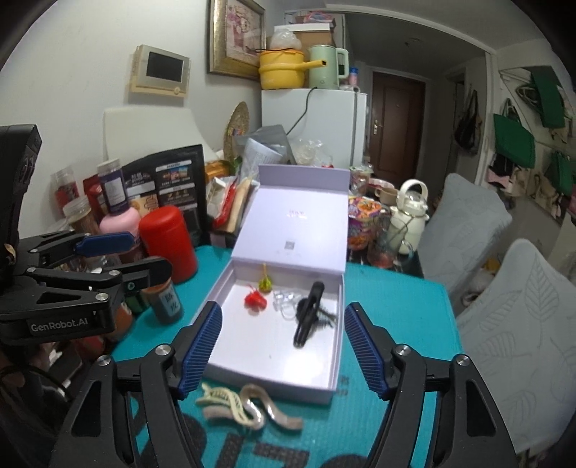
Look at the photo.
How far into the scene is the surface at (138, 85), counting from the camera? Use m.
0.374
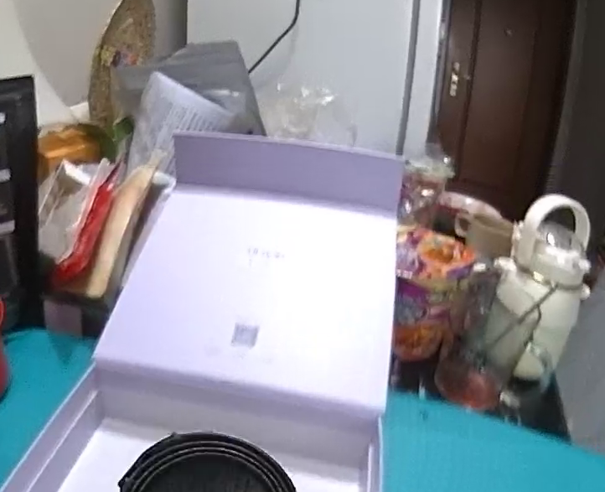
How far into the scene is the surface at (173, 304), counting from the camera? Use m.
0.398
